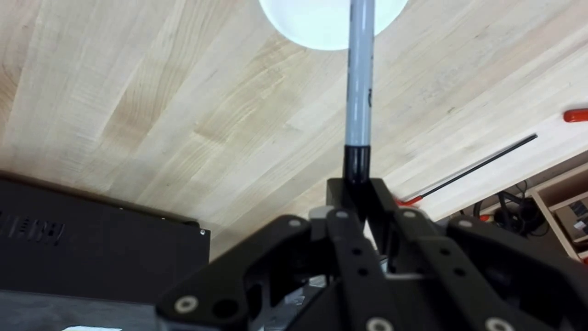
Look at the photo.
(1) Is pixel (157, 191) more than 90 centimeters from where the picture was taken? Return a boolean.
Solution: false
(2) Between pixel (497, 180) and pixel (160, 64), how far is it in centimetres?
Solution: about 56.2 centimeters
(3) Depth of pixel (497, 180) from the viewer in centimetres?
Solution: about 58.7 centimeters
(4) How much distance separates the camera from the large black box seen at (101, 243) in centimetres?
Solution: about 46.3 centimeters
(5) Depth reading at pixel (407, 107) in centimetres?
Solution: about 41.8 centimeters
(6) What's the 3D distance the large black box seen at (101, 243) to pixel (407, 107) in centimetres?
Solution: about 44.6 centimeters
(7) Distance from pixel (389, 176) to pixel (157, 191) in centimetres?
Solution: about 35.9 centimeters
(8) What's the straight distance from pixel (485, 24) over to pixel (174, 266) in centimetres?
Solution: about 51.1 centimeters
